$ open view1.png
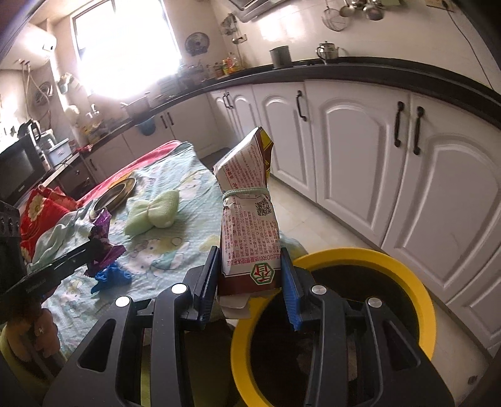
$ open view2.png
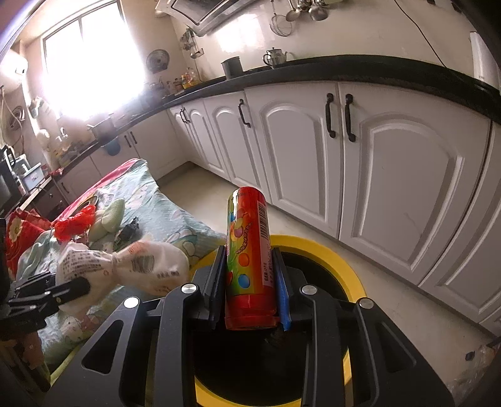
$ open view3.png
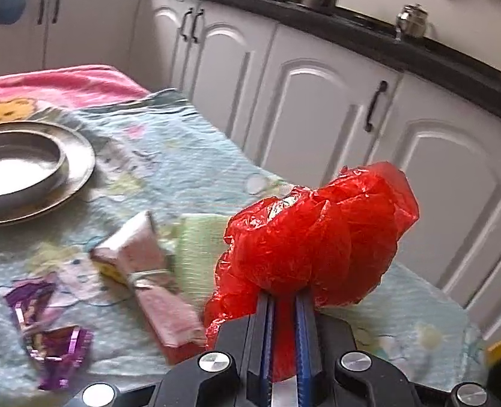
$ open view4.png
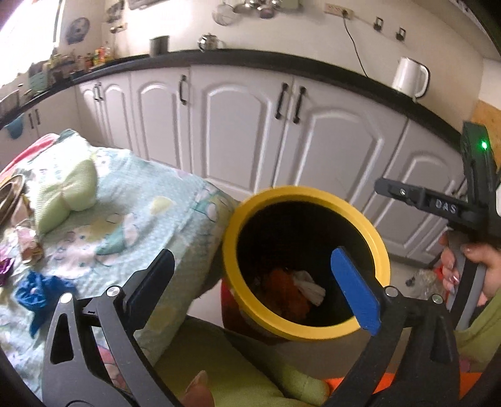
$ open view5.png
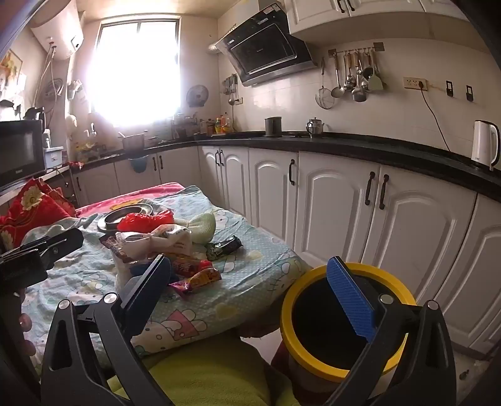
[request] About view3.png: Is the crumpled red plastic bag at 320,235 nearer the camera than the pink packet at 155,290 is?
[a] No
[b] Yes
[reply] b
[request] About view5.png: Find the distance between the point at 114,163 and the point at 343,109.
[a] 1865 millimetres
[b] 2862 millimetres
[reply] a
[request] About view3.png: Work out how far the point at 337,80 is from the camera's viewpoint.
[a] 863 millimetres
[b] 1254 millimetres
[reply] a
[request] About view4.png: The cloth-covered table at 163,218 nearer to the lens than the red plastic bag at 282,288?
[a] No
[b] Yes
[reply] b
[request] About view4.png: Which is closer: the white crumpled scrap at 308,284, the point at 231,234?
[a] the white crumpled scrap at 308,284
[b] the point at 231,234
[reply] b
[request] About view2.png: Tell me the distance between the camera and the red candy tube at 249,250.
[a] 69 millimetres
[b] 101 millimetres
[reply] b
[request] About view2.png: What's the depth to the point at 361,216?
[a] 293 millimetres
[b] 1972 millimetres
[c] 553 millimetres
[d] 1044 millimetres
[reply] c
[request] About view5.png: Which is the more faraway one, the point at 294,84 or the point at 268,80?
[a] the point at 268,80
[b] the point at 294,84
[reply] a
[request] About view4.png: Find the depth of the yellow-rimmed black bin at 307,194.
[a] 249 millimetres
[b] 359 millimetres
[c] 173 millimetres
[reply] b
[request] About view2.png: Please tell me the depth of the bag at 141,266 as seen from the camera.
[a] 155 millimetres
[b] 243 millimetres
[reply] a
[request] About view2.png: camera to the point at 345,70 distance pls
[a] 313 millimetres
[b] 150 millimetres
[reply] a
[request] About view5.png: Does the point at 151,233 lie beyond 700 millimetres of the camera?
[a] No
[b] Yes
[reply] a
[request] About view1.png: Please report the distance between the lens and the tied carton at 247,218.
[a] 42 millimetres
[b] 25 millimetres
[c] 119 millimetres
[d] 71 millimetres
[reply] c
